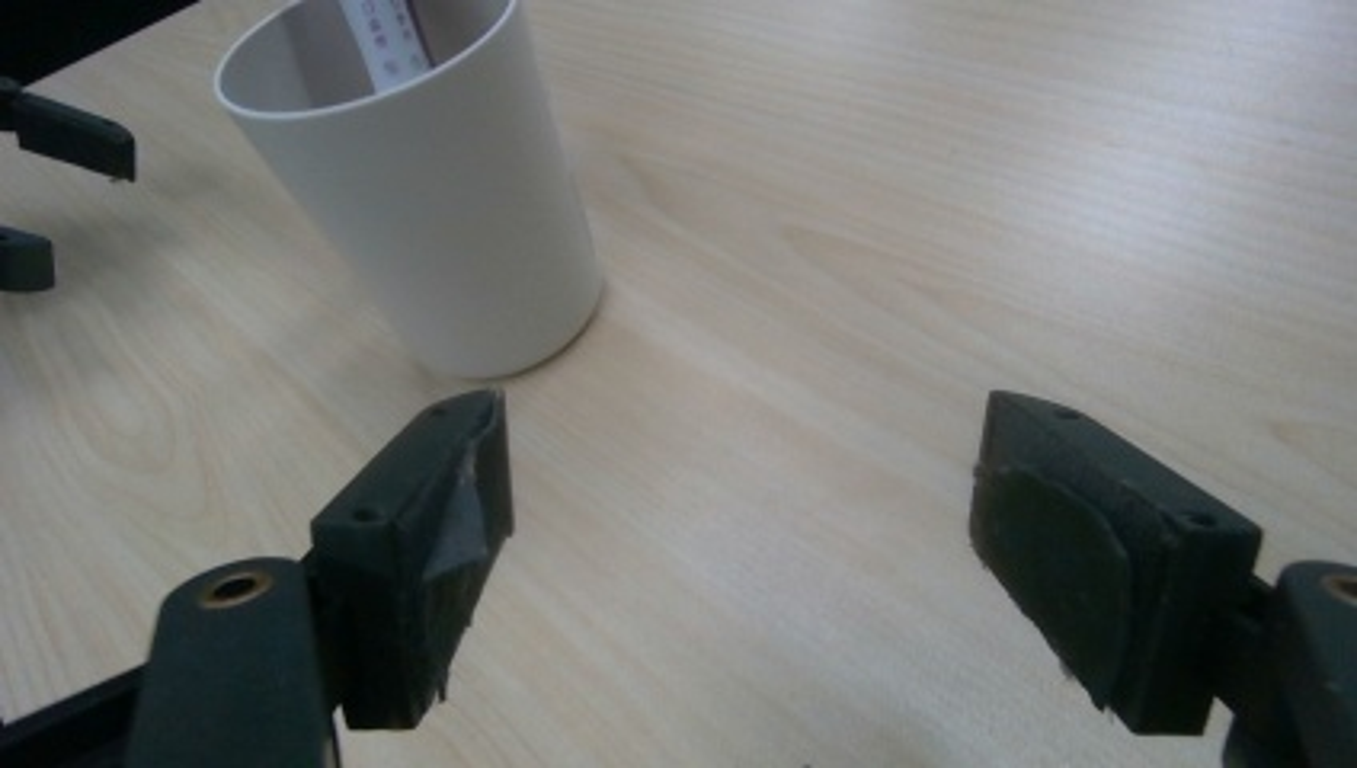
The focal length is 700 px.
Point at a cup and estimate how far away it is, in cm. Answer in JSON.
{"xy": [417, 168], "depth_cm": 15.8}
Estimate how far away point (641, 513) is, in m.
0.19
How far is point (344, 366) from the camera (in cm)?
24.2
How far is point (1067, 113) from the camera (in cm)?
25.7
